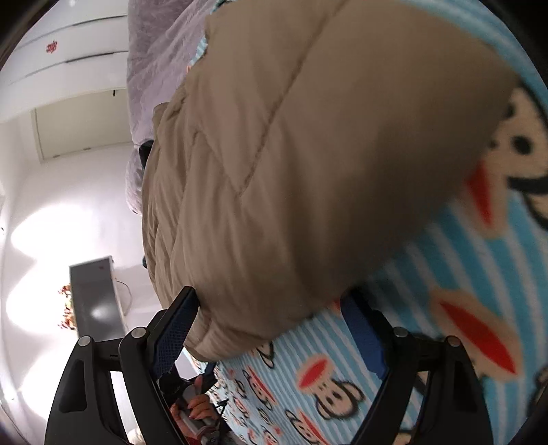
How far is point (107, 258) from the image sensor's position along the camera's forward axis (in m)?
1.273

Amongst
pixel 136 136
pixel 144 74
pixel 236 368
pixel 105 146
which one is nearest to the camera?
pixel 236 368

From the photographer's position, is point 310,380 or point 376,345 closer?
point 376,345

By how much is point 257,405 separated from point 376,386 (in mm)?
287

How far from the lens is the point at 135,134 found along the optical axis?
74.6 centimetres

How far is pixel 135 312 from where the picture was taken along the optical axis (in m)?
1.225

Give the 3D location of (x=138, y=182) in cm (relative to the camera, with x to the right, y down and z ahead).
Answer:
(-58.1, -22.3, 79.4)

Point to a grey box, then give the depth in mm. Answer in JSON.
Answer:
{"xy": [96, 294], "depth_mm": 1097}

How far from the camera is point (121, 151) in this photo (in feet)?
6.470

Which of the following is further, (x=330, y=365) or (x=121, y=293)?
(x=121, y=293)

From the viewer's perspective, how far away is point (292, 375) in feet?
0.615

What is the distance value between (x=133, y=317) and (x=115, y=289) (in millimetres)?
241

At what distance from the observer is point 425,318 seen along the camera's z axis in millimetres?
81

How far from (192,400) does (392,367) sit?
1.286 feet

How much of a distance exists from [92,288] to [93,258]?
10.36 inches

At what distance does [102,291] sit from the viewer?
3.732 feet

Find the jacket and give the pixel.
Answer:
[291, 154]

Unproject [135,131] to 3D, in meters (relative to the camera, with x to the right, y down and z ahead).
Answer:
(-0.611, -0.462, 0.743)

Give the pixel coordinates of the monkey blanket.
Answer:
(445,267)

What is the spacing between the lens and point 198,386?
32.7 centimetres
